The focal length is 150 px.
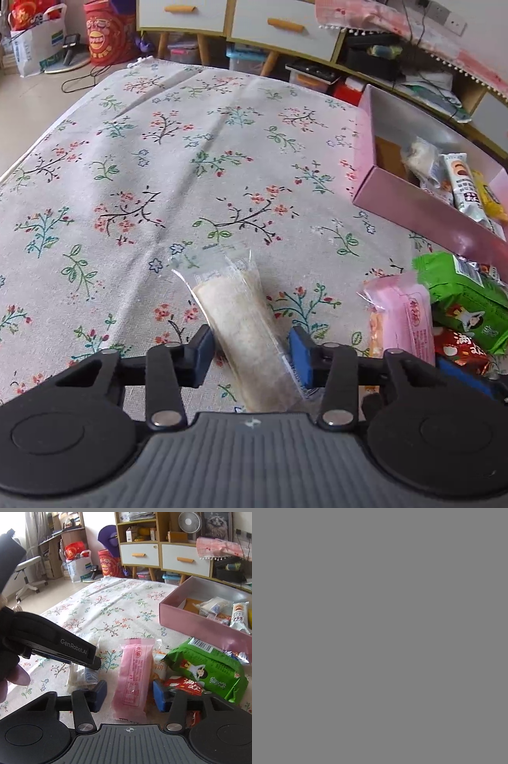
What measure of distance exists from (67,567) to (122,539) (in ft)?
2.943

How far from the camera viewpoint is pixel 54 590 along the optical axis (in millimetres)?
1712

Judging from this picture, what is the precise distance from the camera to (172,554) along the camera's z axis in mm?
937

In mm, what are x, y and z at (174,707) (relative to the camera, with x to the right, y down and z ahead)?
(25, 36, 70)

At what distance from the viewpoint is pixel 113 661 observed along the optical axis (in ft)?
0.734

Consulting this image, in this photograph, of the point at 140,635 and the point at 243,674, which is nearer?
the point at 243,674

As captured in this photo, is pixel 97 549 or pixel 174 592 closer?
pixel 174 592

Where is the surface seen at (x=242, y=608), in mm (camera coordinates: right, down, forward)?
(246, -67, 247)

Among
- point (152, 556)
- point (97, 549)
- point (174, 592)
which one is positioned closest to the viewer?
point (174, 592)

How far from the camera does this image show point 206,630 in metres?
0.218

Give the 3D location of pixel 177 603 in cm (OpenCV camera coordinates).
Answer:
(11.2, -7.6, 31.2)

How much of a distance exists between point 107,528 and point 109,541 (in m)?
0.138

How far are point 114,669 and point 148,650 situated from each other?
0.260 ft

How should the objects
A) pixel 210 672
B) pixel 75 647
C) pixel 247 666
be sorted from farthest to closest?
pixel 247 666 → pixel 210 672 → pixel 75 647

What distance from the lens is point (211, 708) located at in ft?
0.208

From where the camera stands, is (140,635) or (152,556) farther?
(152,556)

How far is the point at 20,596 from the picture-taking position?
70.22 inches

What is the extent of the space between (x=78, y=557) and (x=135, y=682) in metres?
1.790

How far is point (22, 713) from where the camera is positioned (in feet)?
0.183

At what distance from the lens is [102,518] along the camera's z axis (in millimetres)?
1321

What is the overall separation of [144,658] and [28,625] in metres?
0.106

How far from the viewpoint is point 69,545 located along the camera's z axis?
147.8 centimetres

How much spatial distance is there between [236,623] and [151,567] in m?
1.075
